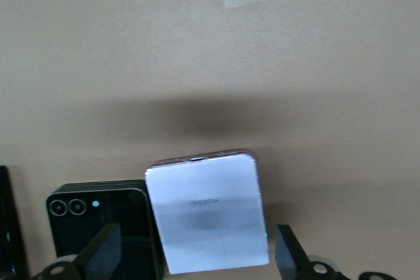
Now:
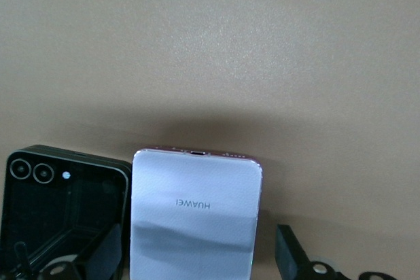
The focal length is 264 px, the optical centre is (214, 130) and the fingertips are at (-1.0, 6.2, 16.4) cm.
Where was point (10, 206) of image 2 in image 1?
[59, 239]
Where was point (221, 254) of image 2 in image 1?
[238, 236]
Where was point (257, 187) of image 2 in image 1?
[253, 175]
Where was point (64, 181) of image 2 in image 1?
[96, 209]
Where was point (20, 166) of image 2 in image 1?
[57, 206]
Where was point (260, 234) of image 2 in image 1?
[272, 211]
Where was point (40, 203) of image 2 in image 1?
[81, 231]
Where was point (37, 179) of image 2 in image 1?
[74, 212]
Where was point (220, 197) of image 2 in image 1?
[225, 191]
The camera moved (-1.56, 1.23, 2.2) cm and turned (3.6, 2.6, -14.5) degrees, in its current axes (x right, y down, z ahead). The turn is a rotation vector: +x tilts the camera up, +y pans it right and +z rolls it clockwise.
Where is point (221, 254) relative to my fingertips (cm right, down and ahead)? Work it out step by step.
Same point in image 1: (238, 236)
Lens distortion: small
Corrected for the turn = (238, 236) rotated by (-3.6, -2.6, 14.5) degrees = (196, 257)
Parallax in x = 196 - 221 = -25 px
Pixels from centre = 196 - 214 = -18 px
Depth = (focal length · move right - pixels from centre · move ahead) / parallax = (264 · (-1.56) - (-18) · 2.2) / (-25) = (-411.84 - (-39.6)) / (-25) = -372.24 / (-25) = 14.9 cm
Right of the camera = (x - centre x) · depth / focal length = (221 - 214) · 14.9 / 264 = 0.4 cm
Down from the camera = (y - centre y) · depth / focal length = (254 - 130) · 14.9 / 264 = 7.0 cm
Offset = (right, down, depth) - fingertips = (0.4, 7.0, 14.9) - (-1.0, 6.2, 16.4) = (1.4, 0.8, -1.5) cm
Between the fingers? yes
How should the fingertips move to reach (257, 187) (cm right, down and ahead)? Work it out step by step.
Same point in image 1: (253, 175)
Lens distortion: small
Corrected for the turn = (253, 175) rotated by (-3.6, -2.6, 14.5) degrees = (227, 199)
Parallax in x = 227 - 257 = -30 px
Pixels from centre = 227 - 214 = 13 px
Depth = (focal length · move right - pixels from centre · move ahead) / parallax = (264 · (-1.56) - 13 · 2.2) / (-30) = (-411.84 - 28.6) / (-30) = -440.44 / (-30) = 14.7 cm
Right of the camera = (x - centre x) · depth / focal length = (257 - 214) · 14.7 / 264 = 2.4 cm
Down from the camera = (y - centre y) · depth / focal length = (187 - 130) · 14.7 / 264 = 3.2 cm
Offset = (right, down, depth) - fingertips = (2.4, 3.2, 14.7) - (-1.0, 6.2, 16.4) = (3.4, -3.0, -1.7) cm
Between the fingers? no
